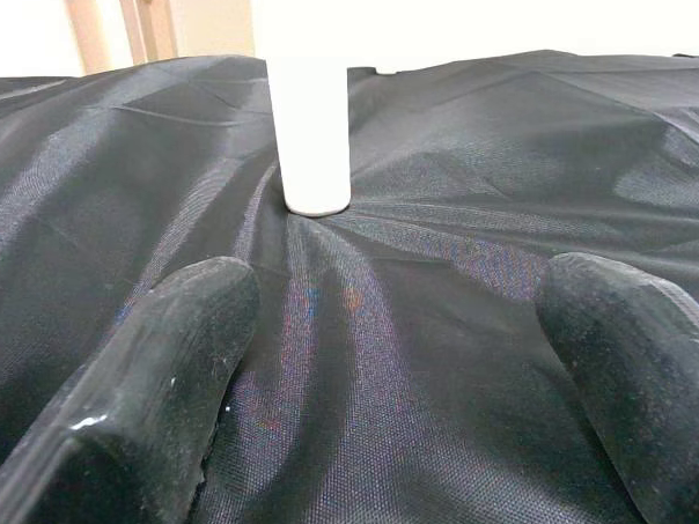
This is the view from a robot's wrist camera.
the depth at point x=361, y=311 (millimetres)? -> About 125 mm from the camera.
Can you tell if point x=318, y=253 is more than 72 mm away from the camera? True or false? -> true
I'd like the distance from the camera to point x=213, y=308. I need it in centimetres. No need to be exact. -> Its depth is about 8 cm.
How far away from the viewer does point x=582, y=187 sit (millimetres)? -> Somewhere near 191 mm.
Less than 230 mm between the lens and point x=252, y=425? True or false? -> true
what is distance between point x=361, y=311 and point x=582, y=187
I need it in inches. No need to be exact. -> Best guess: 5 in.
